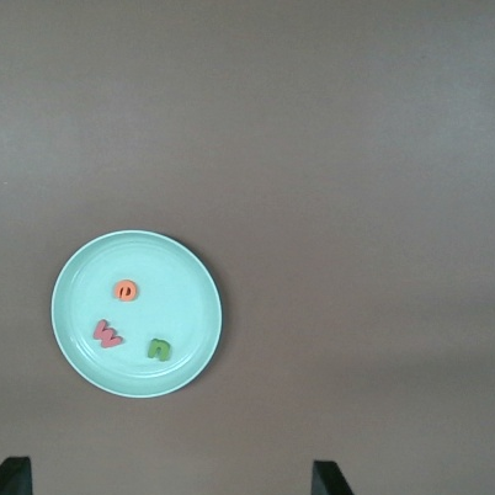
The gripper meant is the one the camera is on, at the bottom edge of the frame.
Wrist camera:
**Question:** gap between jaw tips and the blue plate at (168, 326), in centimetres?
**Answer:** The blue plate at (168, 326) is located 40.5 centimetres from the end effector's fingertips.

